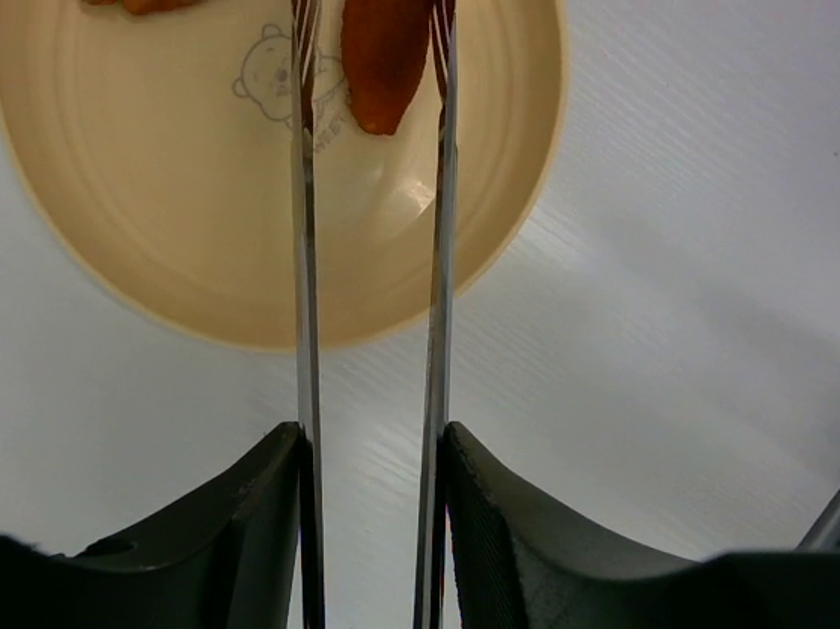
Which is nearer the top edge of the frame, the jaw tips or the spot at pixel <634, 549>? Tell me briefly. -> The jaw tips are closer to the top edge than the spot at pixel <634, 549>.
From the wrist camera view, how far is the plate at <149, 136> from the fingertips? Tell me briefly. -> My estimate: 153 millimetres.
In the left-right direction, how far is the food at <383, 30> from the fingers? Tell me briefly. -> Just about 4 millimetres to the right.
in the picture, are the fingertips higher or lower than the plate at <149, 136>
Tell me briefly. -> The fingertips are lower in the picture.
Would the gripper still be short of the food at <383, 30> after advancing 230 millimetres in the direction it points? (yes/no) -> No.
